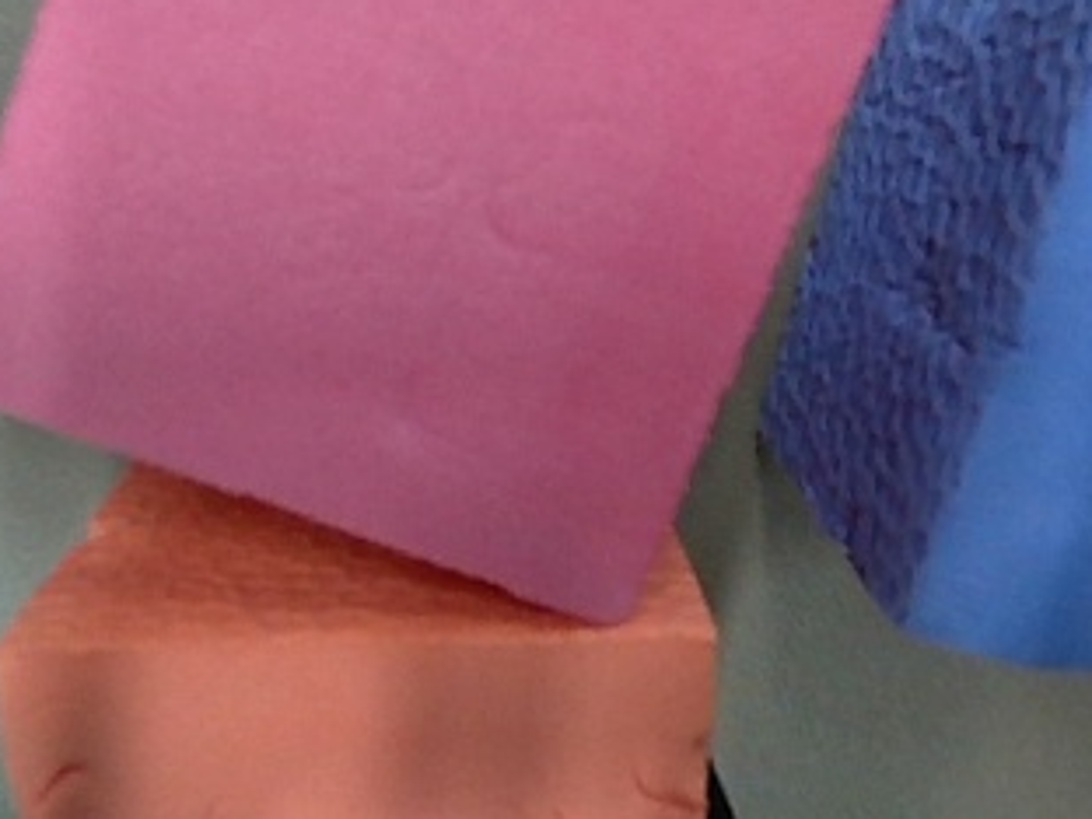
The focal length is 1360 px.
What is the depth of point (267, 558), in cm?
11.4
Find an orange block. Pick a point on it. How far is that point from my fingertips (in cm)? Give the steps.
Where the fingertips would meet: pixel (398, 761), depth ≈ 16.4 cm
Orange block: pixel (365, 813), depth ≈ 10.6 cm
Ahead = object depth − fingertip depth = 10.6 − 16.4 = -5.8 cm
Right of the fingertips ≈ 0.1 cm
Down from the fingertips ≈ -1.7 cm
Straight-line distance = √(ahead² + right² + down²) = √((-5.8)² + 0.1² + (-1.7)²) = 6.0 cm
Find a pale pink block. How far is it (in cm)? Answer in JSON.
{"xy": [435, 89], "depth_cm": 9.6}
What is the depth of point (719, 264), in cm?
9.9
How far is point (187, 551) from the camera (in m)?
0.12
